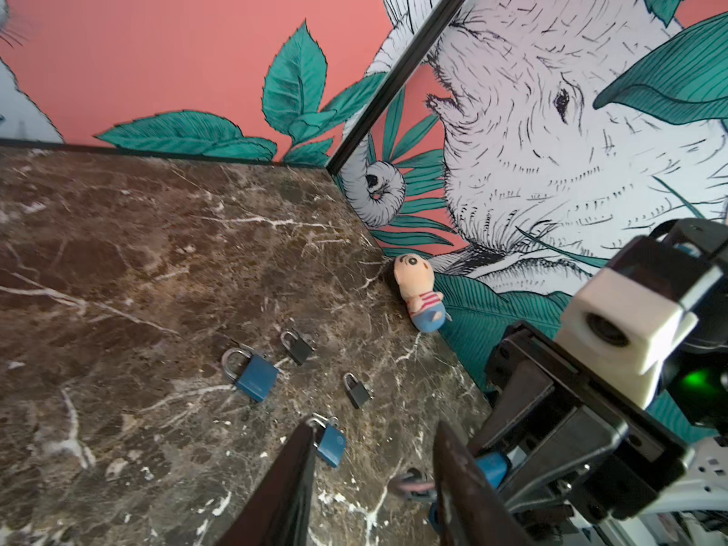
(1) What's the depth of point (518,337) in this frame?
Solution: 19.8cm
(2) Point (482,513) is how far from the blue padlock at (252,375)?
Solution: 37.3cm
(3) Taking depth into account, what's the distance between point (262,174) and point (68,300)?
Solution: 40.2cm
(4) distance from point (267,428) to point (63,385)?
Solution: 20.1cm
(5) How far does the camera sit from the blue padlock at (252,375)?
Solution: 39.0cm
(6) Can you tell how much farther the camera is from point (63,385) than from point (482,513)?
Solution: 22.8cm
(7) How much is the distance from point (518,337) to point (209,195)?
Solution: 51.6cm
